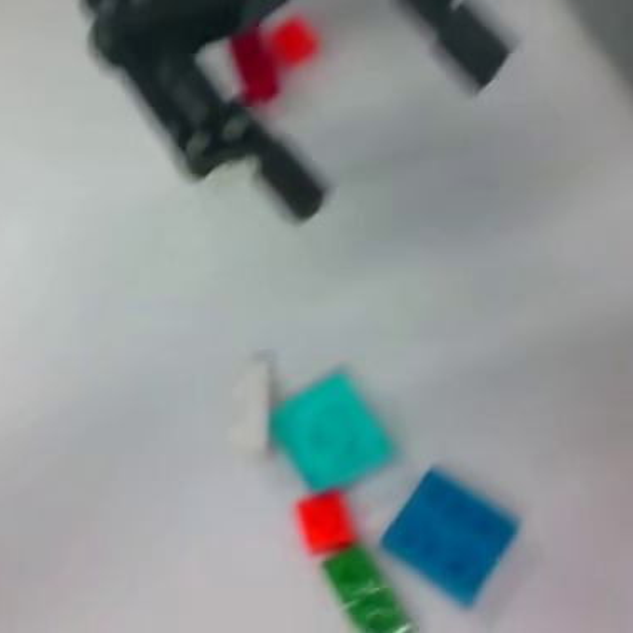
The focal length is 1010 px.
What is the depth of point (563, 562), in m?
0.311
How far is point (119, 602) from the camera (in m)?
0.336
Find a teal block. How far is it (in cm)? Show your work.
Pixel: (329, 431)
Edge pixels: (299, 392), (358, 478)
Size in the image = sqrt((358 - 299)^2 + (478 - 392)^2) = 104 px
Actual size ≈ 3.5 cm
Depth = focal length * actual size / size in the image = 1010 * 3.5 / 104 = 34.0 cm
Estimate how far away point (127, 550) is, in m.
0.343
